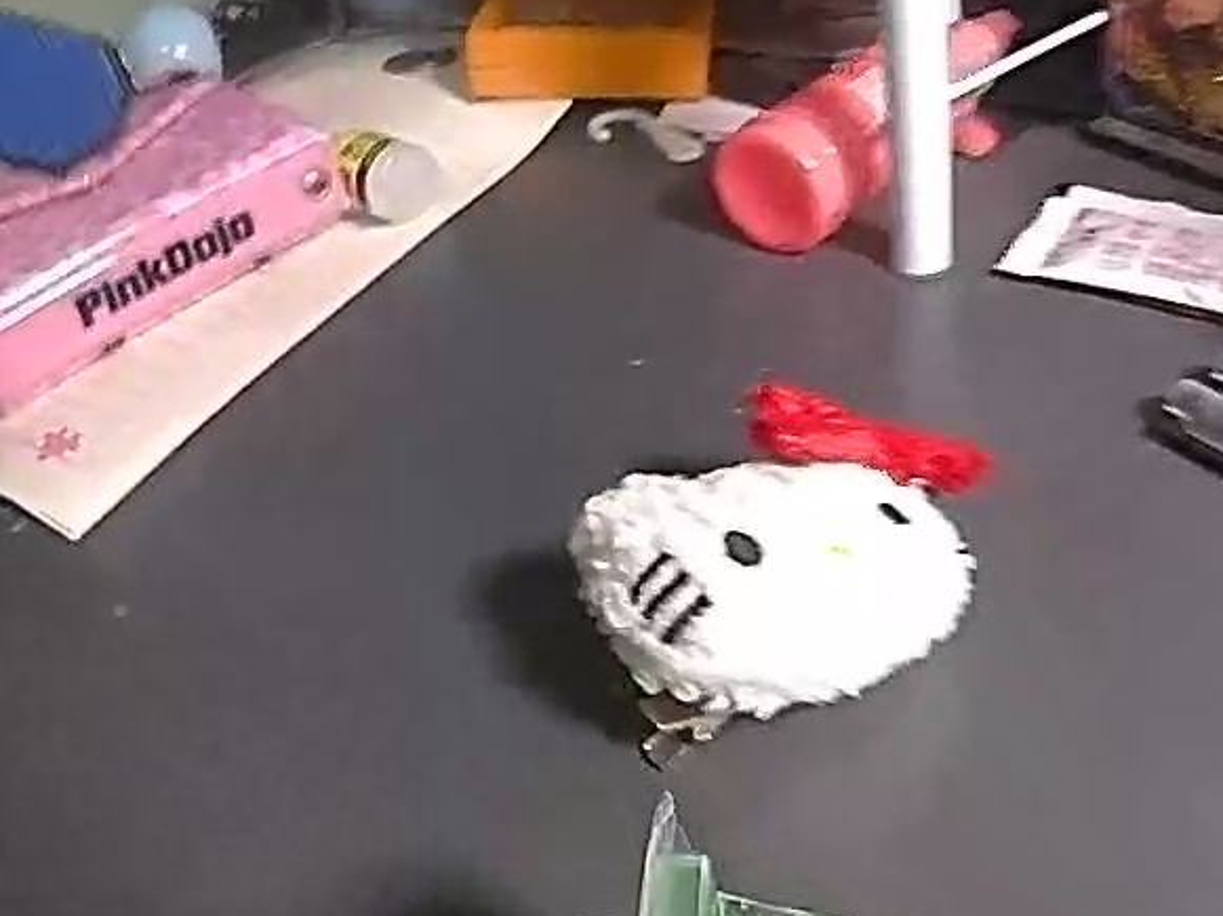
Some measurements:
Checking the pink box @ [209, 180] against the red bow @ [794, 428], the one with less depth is the red bow.
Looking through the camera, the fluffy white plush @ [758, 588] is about 17.5 centimeters away.
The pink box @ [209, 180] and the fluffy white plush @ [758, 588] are 21.3 centimeters apart.
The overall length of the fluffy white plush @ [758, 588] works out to 5.6 centimeters.
